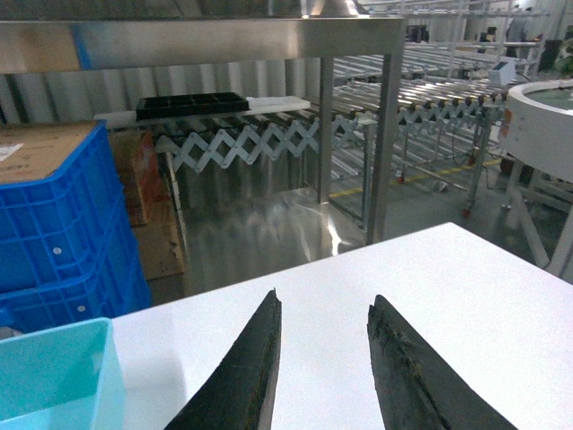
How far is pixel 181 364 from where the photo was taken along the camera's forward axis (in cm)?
45.7

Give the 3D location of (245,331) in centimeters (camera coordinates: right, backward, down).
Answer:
(-1.0, -8.3, 2.5)

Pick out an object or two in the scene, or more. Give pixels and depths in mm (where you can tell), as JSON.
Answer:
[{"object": "shelf", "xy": [180, 40]}, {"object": "roller conveyor", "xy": [268, 140], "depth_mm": 1647}, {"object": "bin", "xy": [54, 375]}]

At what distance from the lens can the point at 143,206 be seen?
974 mm

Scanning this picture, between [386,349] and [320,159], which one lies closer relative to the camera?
[386,349]

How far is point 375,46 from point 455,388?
978 millimetres

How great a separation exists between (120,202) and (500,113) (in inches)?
84.68

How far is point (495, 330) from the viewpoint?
19.80 inches

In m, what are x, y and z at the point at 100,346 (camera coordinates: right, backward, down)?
(-0.207, -0.390, 0.134)

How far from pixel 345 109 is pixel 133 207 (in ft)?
3.970

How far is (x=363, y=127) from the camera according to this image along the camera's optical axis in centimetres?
174.9

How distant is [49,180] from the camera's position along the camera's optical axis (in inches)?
18.39

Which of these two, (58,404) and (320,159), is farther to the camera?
(320,159)

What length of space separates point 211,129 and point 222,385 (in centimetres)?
153.3

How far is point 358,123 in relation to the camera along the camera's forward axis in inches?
67.62

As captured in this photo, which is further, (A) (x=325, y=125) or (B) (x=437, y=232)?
(A) (x=325, y=125)

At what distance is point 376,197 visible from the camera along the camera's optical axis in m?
1.096

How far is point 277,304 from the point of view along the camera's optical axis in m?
0.096
